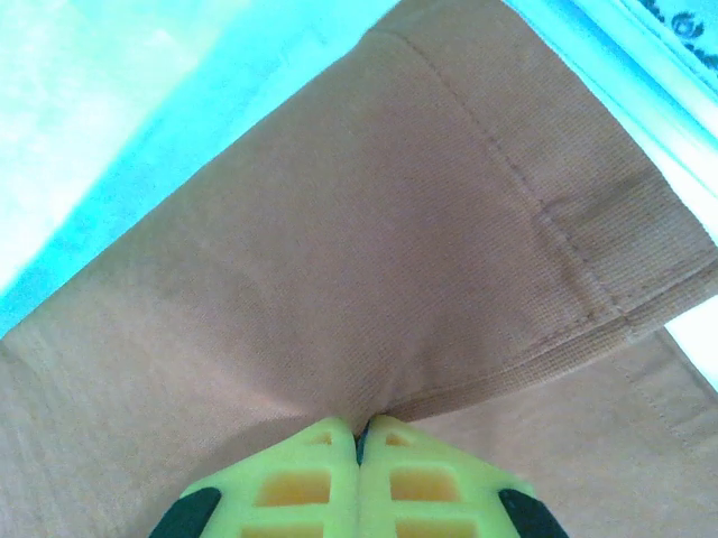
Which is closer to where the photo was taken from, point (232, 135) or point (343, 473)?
point (343, 473)
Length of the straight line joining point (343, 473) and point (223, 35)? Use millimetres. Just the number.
176
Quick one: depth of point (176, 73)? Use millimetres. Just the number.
182
